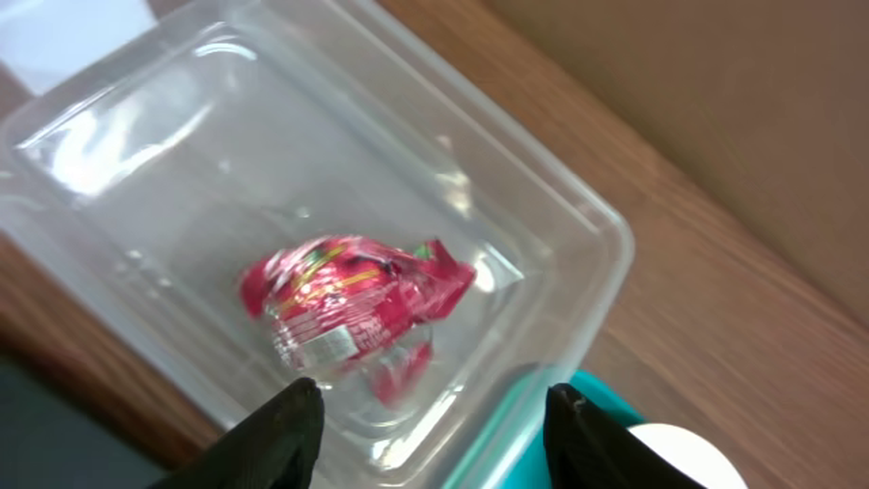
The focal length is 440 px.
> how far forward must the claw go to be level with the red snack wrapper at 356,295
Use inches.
About 5.6 inches along the axis.
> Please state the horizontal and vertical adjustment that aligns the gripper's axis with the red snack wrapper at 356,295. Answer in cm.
You'd move 4.5 centimetres to the left and 6.3 centimetres down.
